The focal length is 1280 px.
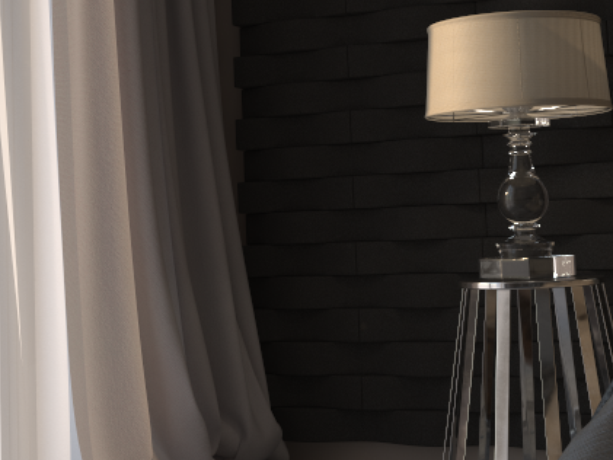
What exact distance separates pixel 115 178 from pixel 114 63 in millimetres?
303

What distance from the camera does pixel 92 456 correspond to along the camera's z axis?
10.9 feet

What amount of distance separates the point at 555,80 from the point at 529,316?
2.28 feet

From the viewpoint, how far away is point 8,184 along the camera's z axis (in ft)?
9.72

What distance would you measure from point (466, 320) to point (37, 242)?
1082mm

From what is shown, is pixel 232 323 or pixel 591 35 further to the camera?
pixel 232 323

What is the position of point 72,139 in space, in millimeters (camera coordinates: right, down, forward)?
(-593, -232, 3260)

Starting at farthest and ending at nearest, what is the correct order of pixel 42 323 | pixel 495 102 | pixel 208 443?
1. pixel 208 443
2. pixel 42 323
3. pixel 495 102

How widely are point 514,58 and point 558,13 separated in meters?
0.15

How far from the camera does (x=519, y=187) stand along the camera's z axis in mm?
3119

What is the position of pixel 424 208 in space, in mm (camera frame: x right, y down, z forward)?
(348, -64, 3784)

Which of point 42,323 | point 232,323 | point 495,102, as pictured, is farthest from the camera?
point 232,323

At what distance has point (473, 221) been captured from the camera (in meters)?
3.76

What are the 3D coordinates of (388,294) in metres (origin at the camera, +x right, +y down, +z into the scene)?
(0.24, 0.19, 3.87)

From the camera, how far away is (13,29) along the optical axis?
10.0 ft

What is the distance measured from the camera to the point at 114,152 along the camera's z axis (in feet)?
11.0

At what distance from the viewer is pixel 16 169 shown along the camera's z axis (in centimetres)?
310

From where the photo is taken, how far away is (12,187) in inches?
122

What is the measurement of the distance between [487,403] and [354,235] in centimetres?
78

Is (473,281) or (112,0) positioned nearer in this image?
(473,281)

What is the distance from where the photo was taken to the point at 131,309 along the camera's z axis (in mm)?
3362

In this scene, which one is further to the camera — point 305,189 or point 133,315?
point 305,189

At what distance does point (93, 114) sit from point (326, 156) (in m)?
0.87
